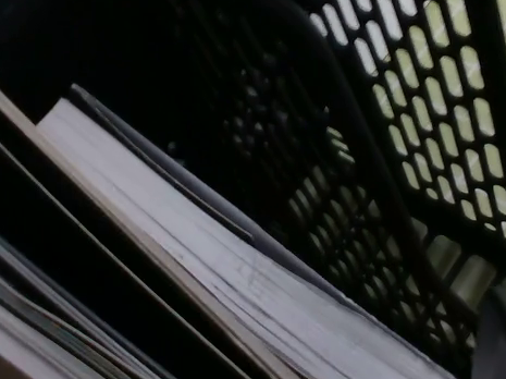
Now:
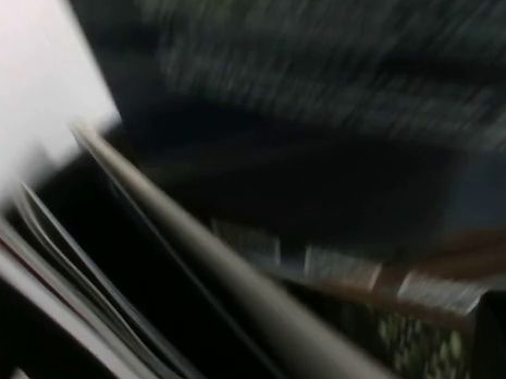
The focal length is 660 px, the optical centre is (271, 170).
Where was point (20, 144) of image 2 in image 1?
out of view
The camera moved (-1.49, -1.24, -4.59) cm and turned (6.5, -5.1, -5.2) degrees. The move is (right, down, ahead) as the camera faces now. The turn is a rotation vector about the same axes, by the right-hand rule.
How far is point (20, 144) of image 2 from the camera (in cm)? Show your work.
Same point in image 1: out of view, so can't triangulate
Depth ≈ 24.7 cm
